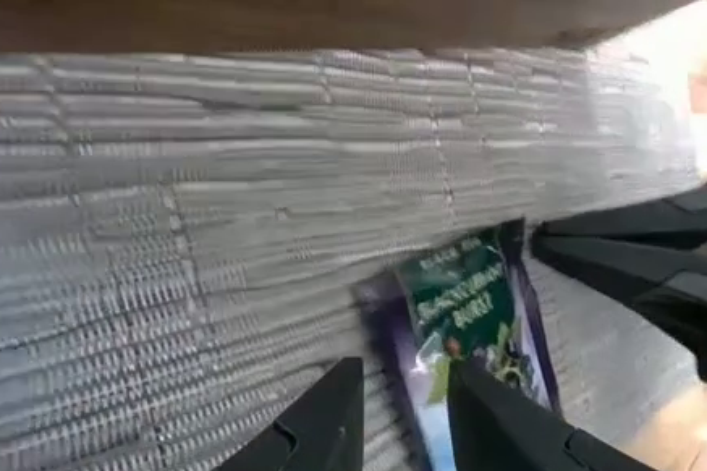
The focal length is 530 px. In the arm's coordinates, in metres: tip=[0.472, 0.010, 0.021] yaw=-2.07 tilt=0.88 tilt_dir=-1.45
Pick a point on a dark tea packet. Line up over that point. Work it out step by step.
Dark tea packet: at (452, 309)
Where the gripper would land: (397, 386)
Offset right in the image ≈ 0.018 m
Offset up in the image ≈ 0.018 m
Image right, in the arm's axes = (cos(yaw), sin(yaw)) = (cos(-2.07), sin(-2.07)) = (-0.479, -0.878)
Image up, in the arm's axes = (-sin(yaw), cos(yaw)) = (0.878, -0.479)
Move = offset right × image right + offset up × image up = 0.018 × (-0.479, -0.878) + 0.018 × (0.878, -0.479) = (0.007, -0.024) m
New position = tip + move = (0.472, 0.010) + (0.007, -0.024) = (0.479, -0.014) m
Length of the move = √(0.007² + (-0.024)²) = 0.025 m
Lined up already (within 0.02 m)? 0.025 ≥ 0.02, so no
